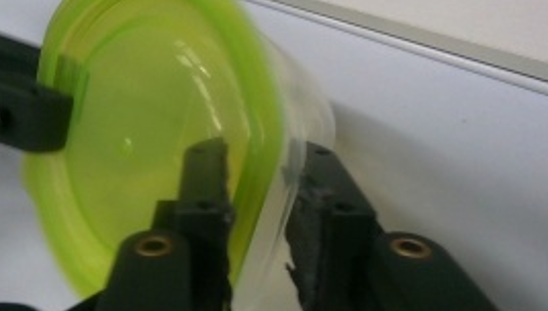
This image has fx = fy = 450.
Q: I need to know if the spot at (393, 258) is closer than 1 inch to the camera.
A: Nope
Q: If I'm looking through this camera, how far away is the spot at (497, 256)? A rough figure will do.
A: 6 inches
Q: What is the distance between the camera and the spot at (454, 248)? A rough figure will do.
A: 6 inches
Q: Need depth of the spot at (446, 107) from the camera. A rough figure will do.
A: 7 inches
Q: For this image, determine the depth of the spot at (225, 107). A rough figure will do.
A: 4 inches
Q: What distance is the spot at (409, 203) from the camera at? A rough figure will do.
A: 7 inches
